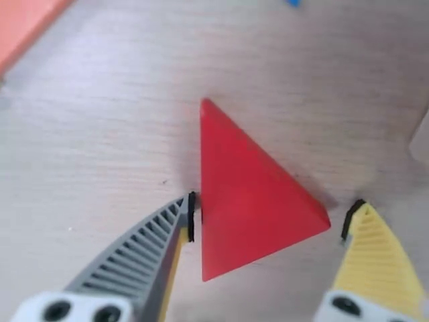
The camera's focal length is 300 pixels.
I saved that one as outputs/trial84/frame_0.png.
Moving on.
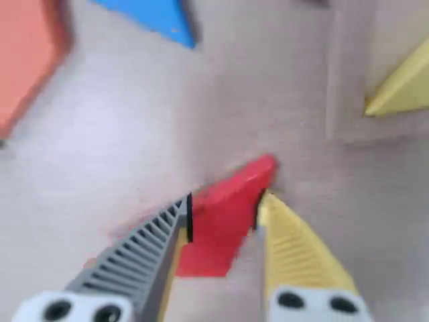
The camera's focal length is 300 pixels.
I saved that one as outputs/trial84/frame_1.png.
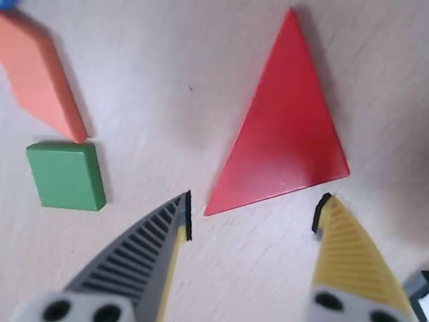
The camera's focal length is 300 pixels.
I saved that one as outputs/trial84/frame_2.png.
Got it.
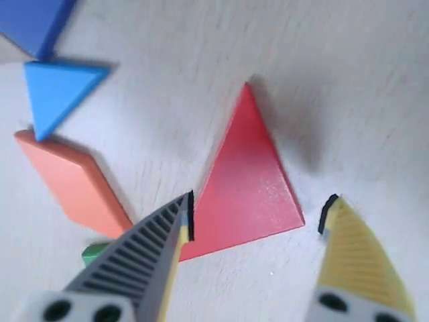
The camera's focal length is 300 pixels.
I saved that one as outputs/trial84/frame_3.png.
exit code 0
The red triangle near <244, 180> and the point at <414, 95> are 74mm apart.
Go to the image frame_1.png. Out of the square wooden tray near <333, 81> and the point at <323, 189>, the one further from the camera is the point at <323, 189>.
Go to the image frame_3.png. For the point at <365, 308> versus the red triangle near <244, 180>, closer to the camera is the point at <365, 308>.
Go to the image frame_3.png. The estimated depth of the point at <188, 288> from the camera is 174mm.
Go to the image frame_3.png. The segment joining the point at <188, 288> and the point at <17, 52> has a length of 145mm.
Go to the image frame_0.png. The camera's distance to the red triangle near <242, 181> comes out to 110mm.
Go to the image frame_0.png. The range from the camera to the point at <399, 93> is 83mm.
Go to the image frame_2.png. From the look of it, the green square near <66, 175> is 160mm from the camera.
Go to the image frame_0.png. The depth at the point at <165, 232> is 106mm.
